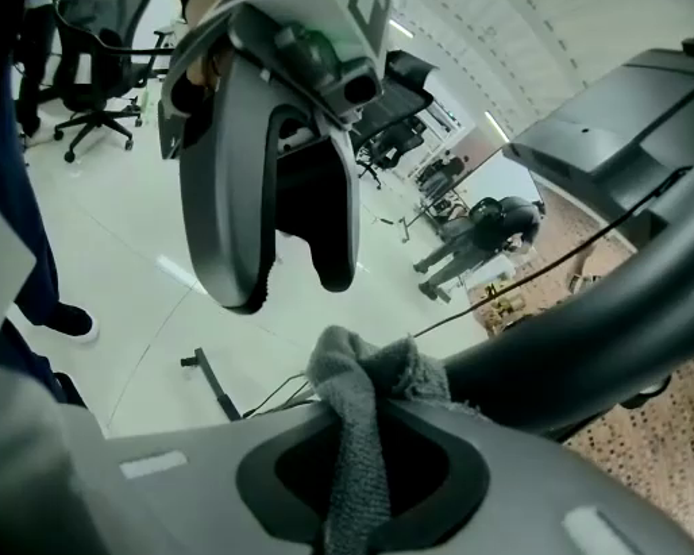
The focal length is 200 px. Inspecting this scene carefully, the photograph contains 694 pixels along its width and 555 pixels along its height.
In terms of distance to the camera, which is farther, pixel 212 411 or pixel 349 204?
pixel 212 411

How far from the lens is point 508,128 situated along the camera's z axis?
304.8 centimetres

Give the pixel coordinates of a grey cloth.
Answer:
(367, 369)

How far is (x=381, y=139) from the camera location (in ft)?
8.433

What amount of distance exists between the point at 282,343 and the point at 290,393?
0.218 metres

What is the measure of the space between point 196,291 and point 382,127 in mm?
1091

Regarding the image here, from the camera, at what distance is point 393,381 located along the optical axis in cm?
10.2

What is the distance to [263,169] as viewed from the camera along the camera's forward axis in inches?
2.84

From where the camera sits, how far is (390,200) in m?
3.154

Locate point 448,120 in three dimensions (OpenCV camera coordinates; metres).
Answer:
(2.236, -3.704, 3.790)

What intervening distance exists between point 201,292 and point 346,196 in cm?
89.2

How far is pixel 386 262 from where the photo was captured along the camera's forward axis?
195.5 cm

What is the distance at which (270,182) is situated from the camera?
76mm

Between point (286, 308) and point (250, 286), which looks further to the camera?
point (286, 308)

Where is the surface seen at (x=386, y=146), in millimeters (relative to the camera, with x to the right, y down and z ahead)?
(514, -1842, 2583)

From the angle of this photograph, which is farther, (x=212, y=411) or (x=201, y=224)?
(x=212, y=411)

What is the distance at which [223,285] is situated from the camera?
6.7cm
